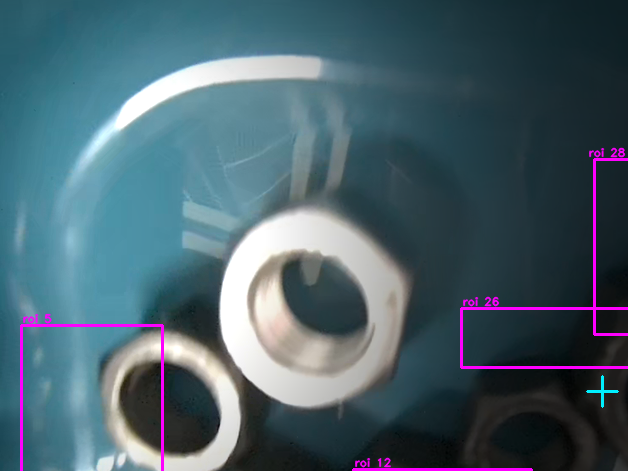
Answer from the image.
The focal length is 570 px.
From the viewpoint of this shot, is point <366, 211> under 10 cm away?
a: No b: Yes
b
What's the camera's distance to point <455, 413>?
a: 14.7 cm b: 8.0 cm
b
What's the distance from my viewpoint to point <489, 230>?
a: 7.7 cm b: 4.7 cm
a
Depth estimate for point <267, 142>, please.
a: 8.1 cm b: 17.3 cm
a
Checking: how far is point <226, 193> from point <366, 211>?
1.9 cm
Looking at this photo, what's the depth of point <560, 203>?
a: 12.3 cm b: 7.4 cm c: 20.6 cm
b
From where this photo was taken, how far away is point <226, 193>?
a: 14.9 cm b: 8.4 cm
b
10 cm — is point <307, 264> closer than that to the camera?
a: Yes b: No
a
